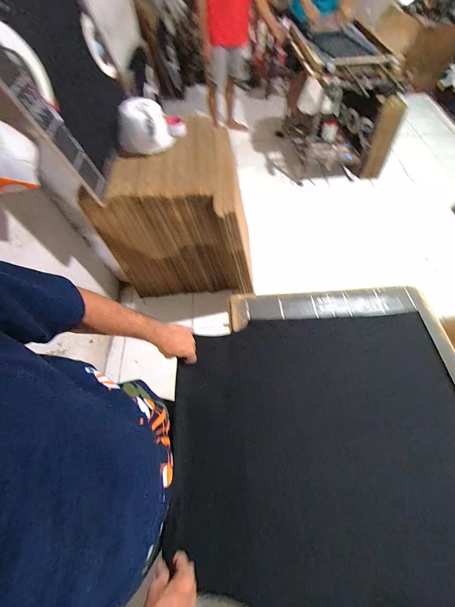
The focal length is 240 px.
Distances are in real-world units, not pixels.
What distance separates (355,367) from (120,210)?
3.380 ft

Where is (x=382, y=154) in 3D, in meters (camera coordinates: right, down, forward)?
(1.346, -1.296, 1.973)

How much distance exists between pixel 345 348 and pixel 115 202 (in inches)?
38.78

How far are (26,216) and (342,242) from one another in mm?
2474

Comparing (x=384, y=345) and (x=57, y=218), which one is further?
(x=57, y=218)

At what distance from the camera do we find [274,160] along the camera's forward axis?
7.505 ft

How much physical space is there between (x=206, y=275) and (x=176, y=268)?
171 mm

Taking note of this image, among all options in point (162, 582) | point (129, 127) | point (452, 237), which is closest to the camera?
point (162, 582)

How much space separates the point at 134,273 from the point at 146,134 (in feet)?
2.286

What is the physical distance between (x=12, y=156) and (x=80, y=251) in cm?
83.0

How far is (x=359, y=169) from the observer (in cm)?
203.5

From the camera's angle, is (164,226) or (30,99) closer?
(30,99)

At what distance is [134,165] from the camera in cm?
102.1

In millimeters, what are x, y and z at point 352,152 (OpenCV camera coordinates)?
(1061, -1282, 1939)

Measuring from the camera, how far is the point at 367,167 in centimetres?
203.0

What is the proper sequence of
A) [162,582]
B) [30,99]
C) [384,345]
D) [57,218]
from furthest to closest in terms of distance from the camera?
[57,218] → [384,345] → [30,99] → [162,582]

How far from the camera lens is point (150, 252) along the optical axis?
1.218m

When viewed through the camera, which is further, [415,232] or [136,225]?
[415,232]

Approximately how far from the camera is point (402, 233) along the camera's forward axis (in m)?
2.110

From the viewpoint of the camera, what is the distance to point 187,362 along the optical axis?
649 millimetres

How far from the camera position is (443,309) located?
1.977m

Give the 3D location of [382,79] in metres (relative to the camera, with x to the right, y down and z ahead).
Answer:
(0.944, -1.368, 1.359)

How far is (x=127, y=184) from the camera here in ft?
3.086
